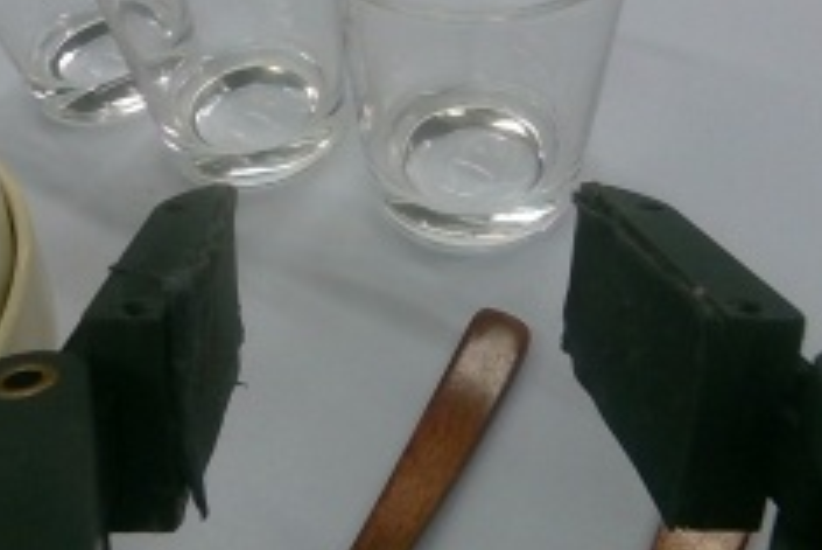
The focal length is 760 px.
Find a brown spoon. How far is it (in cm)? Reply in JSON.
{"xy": [491, 345], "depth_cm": 19.3}
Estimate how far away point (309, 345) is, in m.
0.206
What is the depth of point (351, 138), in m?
0.258
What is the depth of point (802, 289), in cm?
20.1
